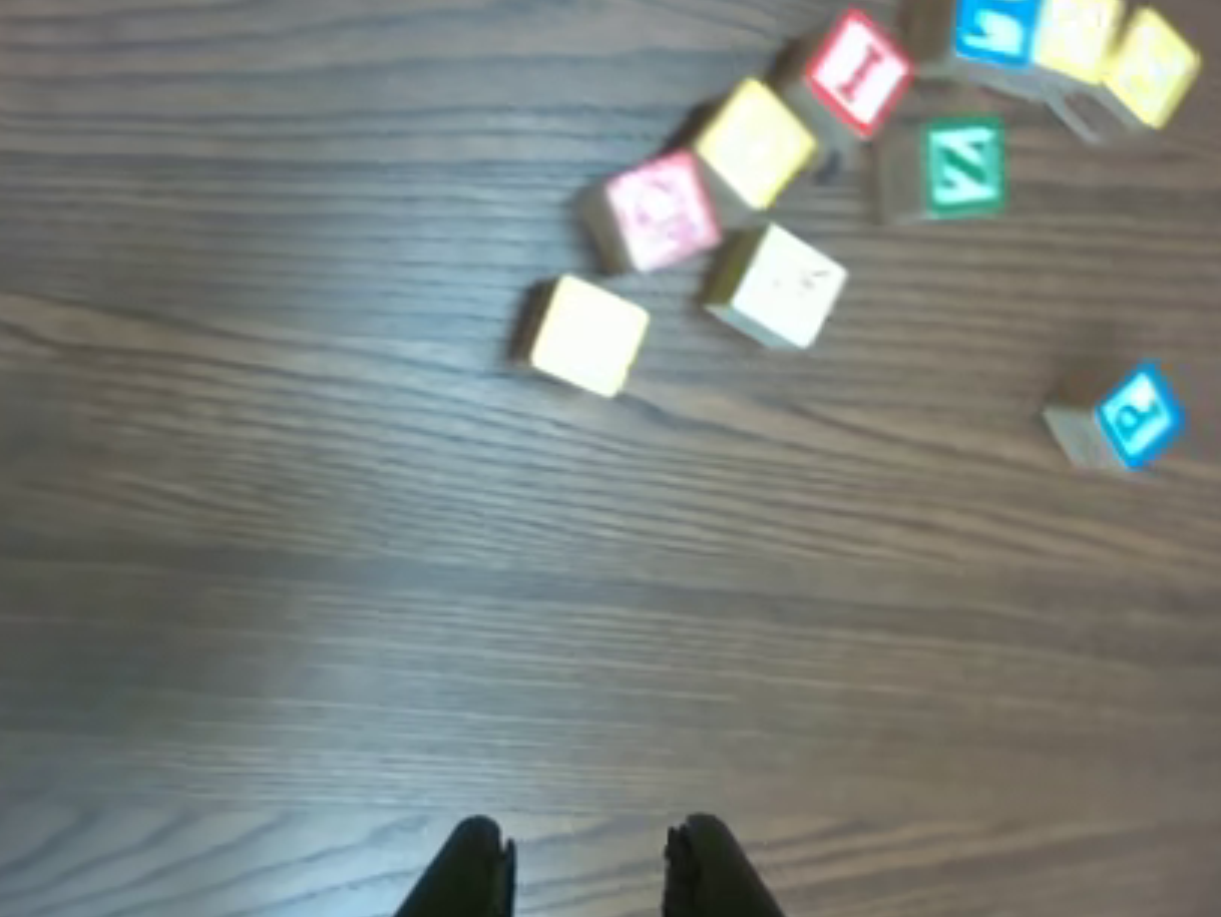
the whitish block located at 774,290 physical width: 0.038 m.
the yellow block located at 756,148 aperture needed: 0.031 m.
the yellow block located at 756,148 camera distance: 0.307 m.
